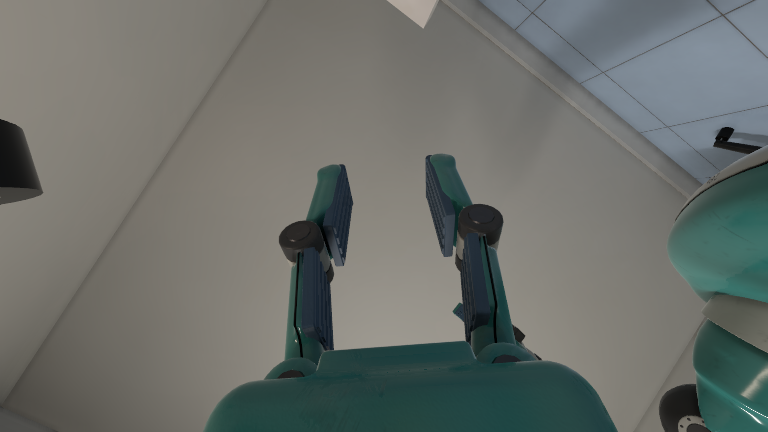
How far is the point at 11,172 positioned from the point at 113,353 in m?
1.645

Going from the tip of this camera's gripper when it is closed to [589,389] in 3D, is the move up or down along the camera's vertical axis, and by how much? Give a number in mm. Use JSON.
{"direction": "down", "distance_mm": 38}

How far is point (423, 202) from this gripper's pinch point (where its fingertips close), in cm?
121.2

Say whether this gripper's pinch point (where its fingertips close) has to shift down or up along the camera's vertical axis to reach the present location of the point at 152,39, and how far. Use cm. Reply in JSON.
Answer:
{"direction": "up", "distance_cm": 49.3}

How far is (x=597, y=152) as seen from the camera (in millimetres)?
1430

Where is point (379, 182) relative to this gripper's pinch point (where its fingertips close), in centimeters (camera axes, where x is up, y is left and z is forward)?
(14.1, 2.2, 116.5)

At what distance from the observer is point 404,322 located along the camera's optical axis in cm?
136.1

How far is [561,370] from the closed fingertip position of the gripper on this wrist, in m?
0.097

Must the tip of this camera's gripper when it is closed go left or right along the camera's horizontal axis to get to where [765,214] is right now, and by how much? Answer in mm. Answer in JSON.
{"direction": "right", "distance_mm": 318}

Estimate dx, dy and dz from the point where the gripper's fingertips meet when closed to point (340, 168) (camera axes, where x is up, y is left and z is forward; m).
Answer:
(0.013, 0.022, 0.000)

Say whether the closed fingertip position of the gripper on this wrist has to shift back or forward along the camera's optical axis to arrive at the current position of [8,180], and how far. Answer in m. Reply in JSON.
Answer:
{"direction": "back", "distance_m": 0.071}

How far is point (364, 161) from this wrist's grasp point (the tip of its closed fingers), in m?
1.177

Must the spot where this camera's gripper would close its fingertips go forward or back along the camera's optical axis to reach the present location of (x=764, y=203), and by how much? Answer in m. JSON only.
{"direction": "forward", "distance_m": 0.105}

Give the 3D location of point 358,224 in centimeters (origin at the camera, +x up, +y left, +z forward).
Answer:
(-3.8, 11.4, 130.2)

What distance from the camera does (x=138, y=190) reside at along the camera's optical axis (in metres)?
1.156

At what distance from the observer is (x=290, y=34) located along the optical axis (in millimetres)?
1212

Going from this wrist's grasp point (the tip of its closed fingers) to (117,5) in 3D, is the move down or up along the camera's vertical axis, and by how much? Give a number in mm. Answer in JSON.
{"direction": "up", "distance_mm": 492}

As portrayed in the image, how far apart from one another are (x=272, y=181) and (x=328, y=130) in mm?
324

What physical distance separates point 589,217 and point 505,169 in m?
0.508

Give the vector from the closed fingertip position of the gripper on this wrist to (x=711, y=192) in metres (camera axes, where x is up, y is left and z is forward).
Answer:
(0.015, -0.335, 0.164)
